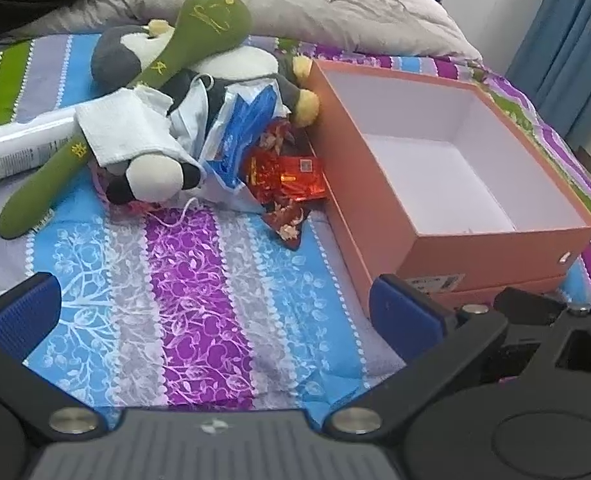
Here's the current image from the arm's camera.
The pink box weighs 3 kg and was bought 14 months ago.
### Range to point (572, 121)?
220.0 centimeters

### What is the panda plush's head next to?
The panda plush's head is next to the long green plush.

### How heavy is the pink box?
The pink box weighs 3 kg.

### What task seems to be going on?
Probably putting items into the box.

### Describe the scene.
A robot gripper is over a bed or similar surface covered with a blue, purple and white floral patterned cloth. Plush toys, a long green item, a white cylinder and some small packages are piled at the upper left. An open pink box with a pale interior sits on the right.

